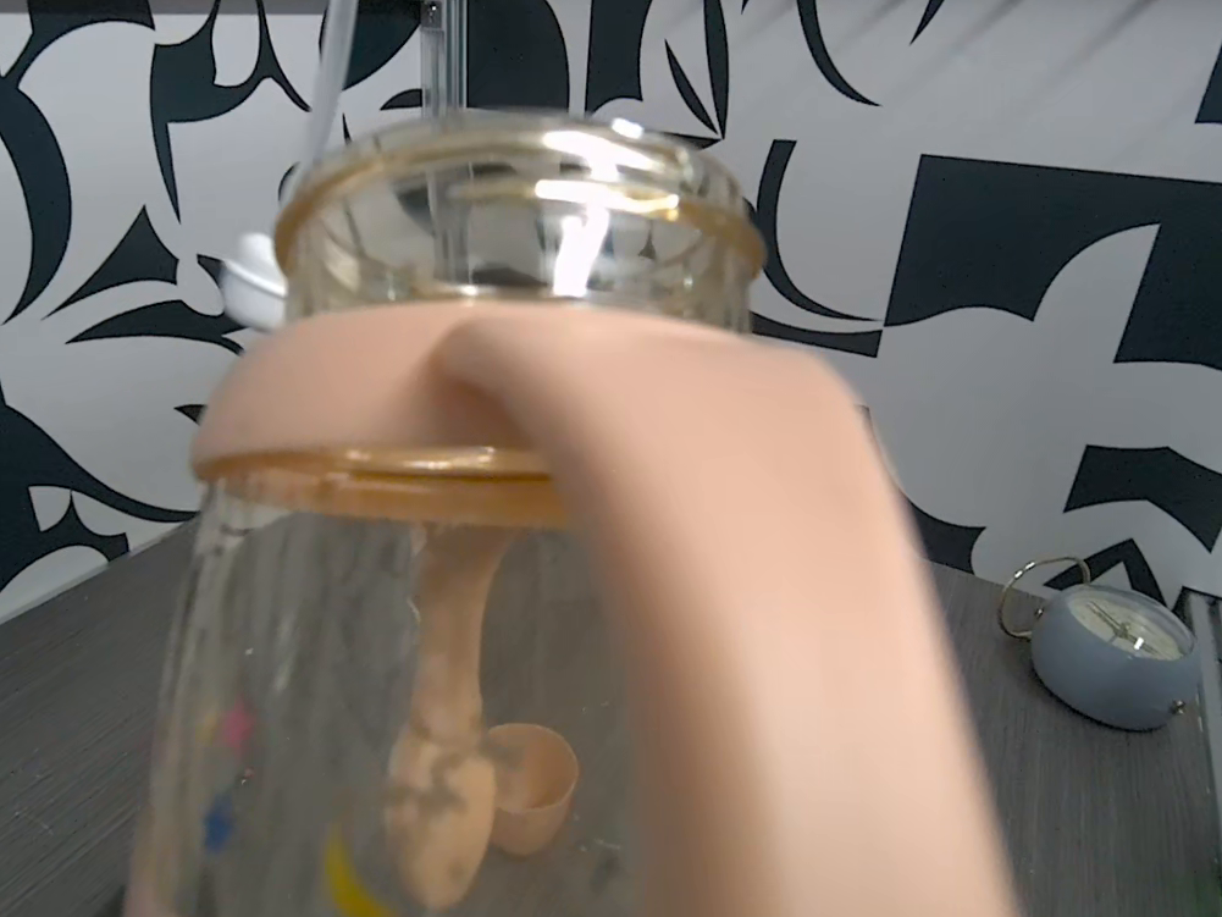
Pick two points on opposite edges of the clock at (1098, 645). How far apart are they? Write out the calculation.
Physical span ≈ 8.6 cm
Endpoints: (1068, 704), (1128, 590)
Apparent span = √((1128 − 1068)² + (704 − 590)²) = 129 px
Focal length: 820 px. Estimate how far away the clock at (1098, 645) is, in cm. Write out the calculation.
Depth = focal length × physical span / apparent span = 820 × 8.6 / 129 = 54.7 cm
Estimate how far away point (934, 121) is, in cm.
64.9
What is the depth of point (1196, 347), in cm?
59.7
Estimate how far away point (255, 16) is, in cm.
68.3
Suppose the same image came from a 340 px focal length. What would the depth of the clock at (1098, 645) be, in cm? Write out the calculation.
Depth = focal length × physical span / apparent span = 340 × 8.6 / 129 = 22.7 cm
